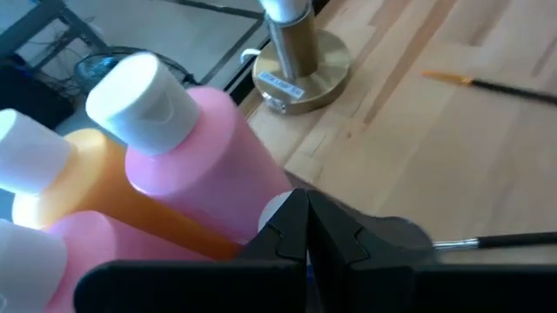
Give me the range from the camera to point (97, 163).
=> 11.6 cm
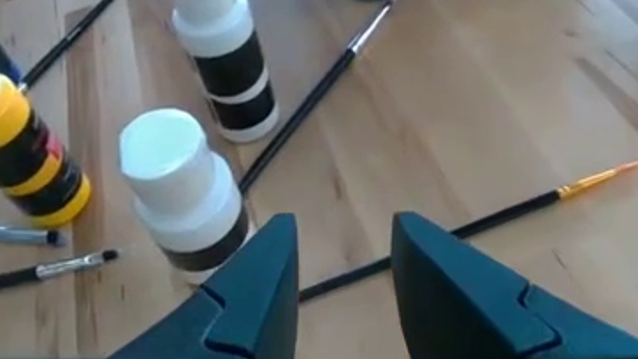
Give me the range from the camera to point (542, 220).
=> 24.6 cm
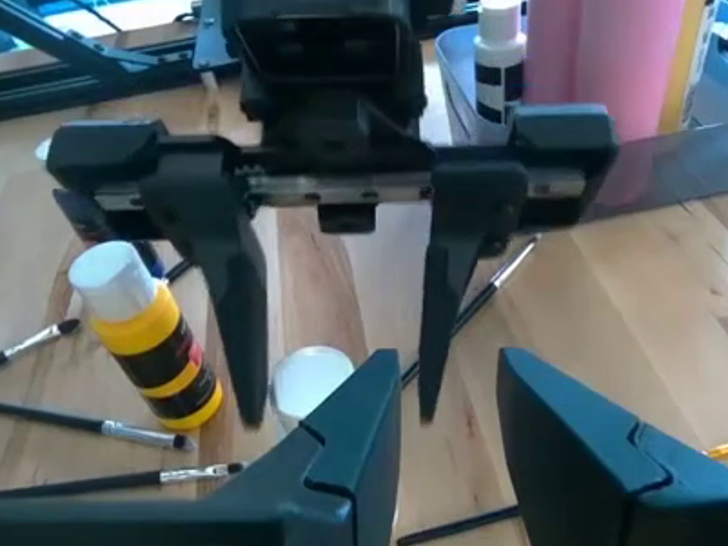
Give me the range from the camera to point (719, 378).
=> 26.6 cm
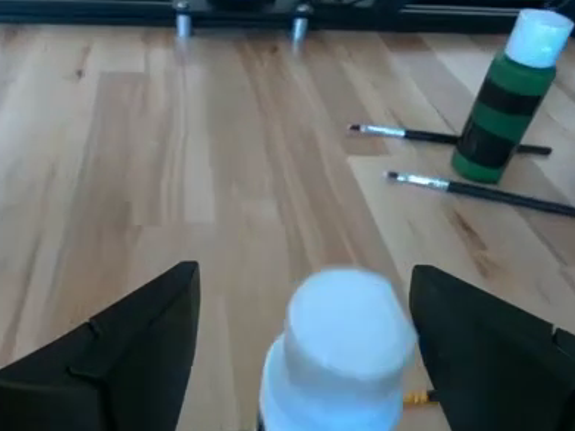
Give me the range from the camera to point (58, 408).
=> 4.7 cm
